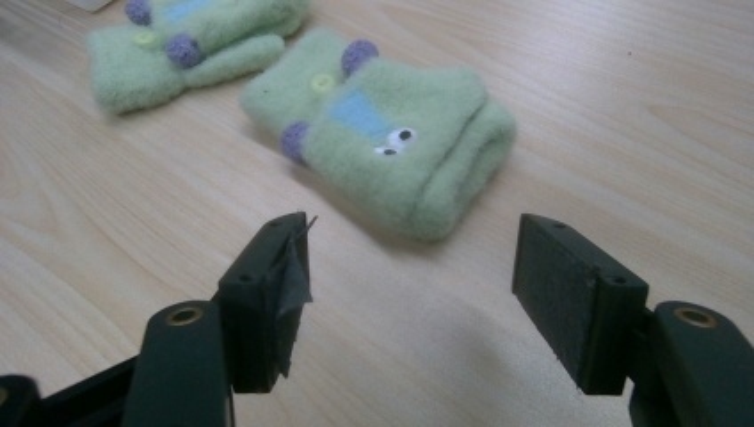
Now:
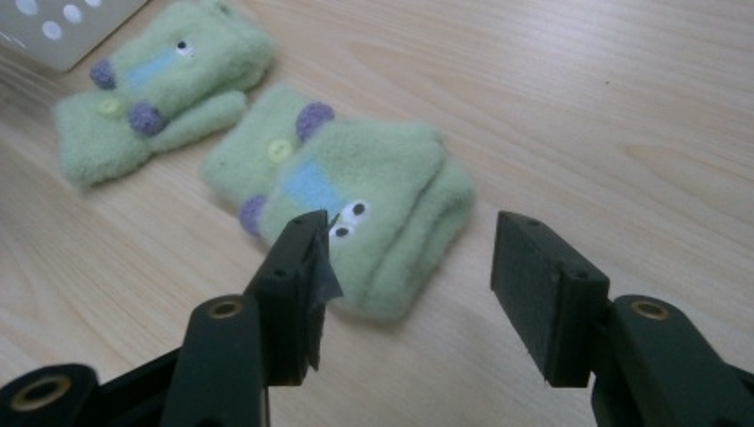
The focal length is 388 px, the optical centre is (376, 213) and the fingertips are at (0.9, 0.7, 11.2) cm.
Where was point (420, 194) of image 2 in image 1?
[468, 121]
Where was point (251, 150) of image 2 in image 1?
[294, 81]
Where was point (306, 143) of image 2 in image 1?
[353, 75]
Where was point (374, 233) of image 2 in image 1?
[425, 151]
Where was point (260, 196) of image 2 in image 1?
[303, 122]
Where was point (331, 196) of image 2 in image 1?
[378, 122]
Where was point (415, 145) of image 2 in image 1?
[460, 81]
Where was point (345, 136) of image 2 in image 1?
[391, 71]
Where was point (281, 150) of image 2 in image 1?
[325, 83]
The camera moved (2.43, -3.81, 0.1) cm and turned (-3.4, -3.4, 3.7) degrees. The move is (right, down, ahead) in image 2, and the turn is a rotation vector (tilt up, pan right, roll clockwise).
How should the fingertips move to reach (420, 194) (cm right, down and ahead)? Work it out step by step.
Same point in image 1: (468, 121)
Lens distortion: small
With the camera's turn undone = (468, 121) rotated by (3.4, 3.4, -3.7) degrees = (487, 88)
Parallax in y = 88 − 194 = -106 px
Pixels from centre = 88 − 213 = -125 px
Depth = (focal length × move down − pixels from centre × move ahead) / parallax = (388 × (-3.81) − (-125) × 0.1) / (-106) = (-1478.28 − (-12.5)) / (-106) = -1465.78 / (-106) = 13.8 cm
Right of the camera = (x − centre x) × depth / focal length = (420 − 376) × 13.8 / 388 = 1.6 cm
Down from the camera = (y − centre y) × depth / focal length = (194 − 213) × 13.8 / 388 = -0.7 cm
From the fingertips = (right, down, depth) − fingertips = (1.6, -0.7, 13.8) − (0.9, 0.7, 11.2) = (0.7, -1.4, 2.6) cm
If I closed now, would that point be between the fingertips? no
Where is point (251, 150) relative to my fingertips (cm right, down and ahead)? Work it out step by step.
Same point in image 1: (294, 81)
Lens distortion: small
With the camera's turn undone = (294, 81) rotated by (3.4, 3.4, -3.7) degrees = (307, 61)
Parallax in y = 61 − 150 = -89 px
Pixels from centre = 61 − 213 = -152 px
Depth = (focal length × move down − pixels from centre × move ahead) / parallax = (388 × (-3.81) − (-152) × 0.1) / (-89) = (-1478.28 − (-15.2)) / (-89) = -1463.08 / (-89) = 16.4 cm
Right of the camera = (x − centre x) × depth / focal length = (251 − 376) × 16.4 / 388 = -5.3 cm
Down from the camera = (y − centre y) × depth / focal length = (150 − 213) × 16.4 / 388 = -2.7 cm
From the fingertips = (right, down, depth) − fingertips = (-5.3, -2.7, 16.4) − (0.9, 0.7, 11.2) = (-6.2, -3.4, 5.2) cm
If I closed now, would that point be between the fingertips? no
